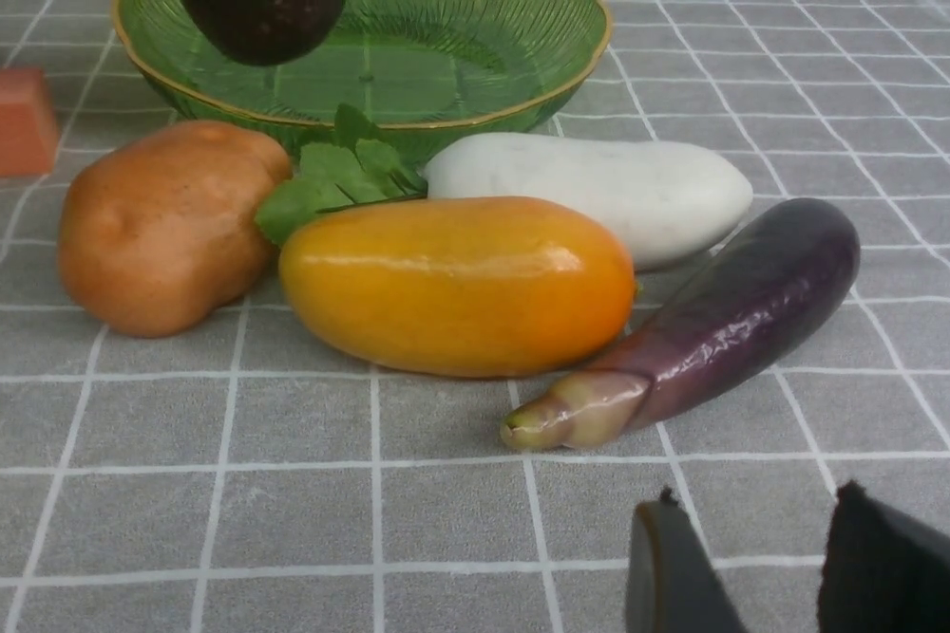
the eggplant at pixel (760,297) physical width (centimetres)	3.4
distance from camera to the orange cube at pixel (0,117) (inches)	14.5
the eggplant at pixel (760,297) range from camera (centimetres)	28.8
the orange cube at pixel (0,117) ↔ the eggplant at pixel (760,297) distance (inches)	12.3
